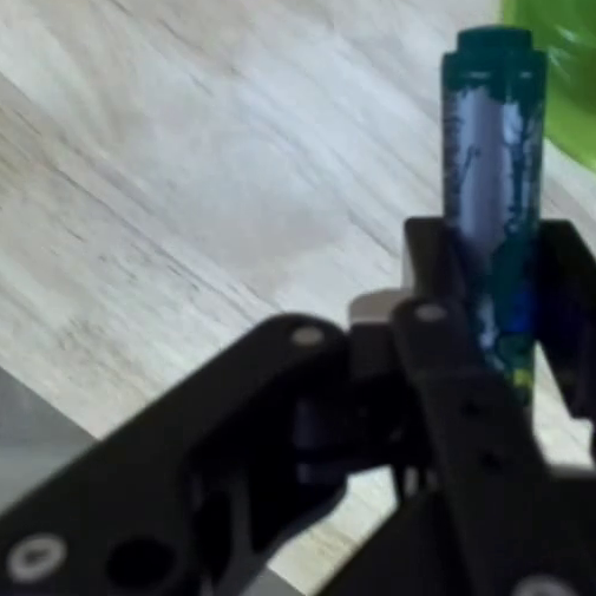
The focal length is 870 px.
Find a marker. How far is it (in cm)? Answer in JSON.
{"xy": [493, 136], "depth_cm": 15.7}
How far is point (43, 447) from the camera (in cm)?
139.8
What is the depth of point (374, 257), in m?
0.33
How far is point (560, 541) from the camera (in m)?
0.07
